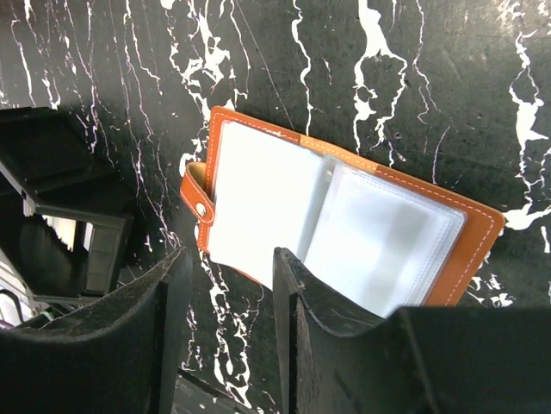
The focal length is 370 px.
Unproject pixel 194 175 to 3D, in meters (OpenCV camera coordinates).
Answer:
(-0.053, -0.020, 0.240)

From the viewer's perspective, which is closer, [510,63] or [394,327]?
[394,327]

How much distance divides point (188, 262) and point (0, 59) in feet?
1.33

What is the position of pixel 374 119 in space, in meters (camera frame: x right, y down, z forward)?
(0.046, -0.041, 0.181)

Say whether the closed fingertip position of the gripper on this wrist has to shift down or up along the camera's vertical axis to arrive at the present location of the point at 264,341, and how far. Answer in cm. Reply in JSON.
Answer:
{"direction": "down", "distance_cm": 8.0}

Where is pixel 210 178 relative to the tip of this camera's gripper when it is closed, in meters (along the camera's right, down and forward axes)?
(-0.023, -0.037, 0.087)

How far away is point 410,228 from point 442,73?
6.8cm

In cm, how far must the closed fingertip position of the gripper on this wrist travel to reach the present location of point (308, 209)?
6.9

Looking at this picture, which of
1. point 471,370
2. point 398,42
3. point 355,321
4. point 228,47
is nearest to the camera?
point 471,370

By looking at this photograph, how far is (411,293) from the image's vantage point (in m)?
0.18

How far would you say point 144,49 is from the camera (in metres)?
0.25

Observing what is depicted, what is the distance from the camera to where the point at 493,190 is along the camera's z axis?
162 millimetres

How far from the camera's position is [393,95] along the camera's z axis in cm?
17.3

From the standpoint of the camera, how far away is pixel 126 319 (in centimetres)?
7.3

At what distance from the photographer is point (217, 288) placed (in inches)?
11.32

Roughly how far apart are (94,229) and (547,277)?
0.29m

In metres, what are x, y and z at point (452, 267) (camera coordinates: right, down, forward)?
(0.080, 0.028, 0.174)

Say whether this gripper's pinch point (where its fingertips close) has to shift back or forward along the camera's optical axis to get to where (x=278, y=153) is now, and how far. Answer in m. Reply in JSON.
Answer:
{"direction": "forward", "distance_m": 0.055}

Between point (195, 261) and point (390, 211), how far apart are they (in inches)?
6.66

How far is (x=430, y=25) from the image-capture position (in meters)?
0.16

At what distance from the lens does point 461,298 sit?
0.599 ft

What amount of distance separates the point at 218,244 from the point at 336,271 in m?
0.08

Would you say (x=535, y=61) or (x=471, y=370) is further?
(x=535, y=61)

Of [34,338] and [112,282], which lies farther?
[112,282]

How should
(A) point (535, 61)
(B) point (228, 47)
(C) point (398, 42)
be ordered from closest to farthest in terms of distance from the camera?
(A) point (535, 61) → (C) point (398, 42) → (B) point (228, 47)

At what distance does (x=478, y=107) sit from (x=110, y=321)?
15.5 centimetres

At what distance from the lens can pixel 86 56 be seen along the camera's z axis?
0.29 meters
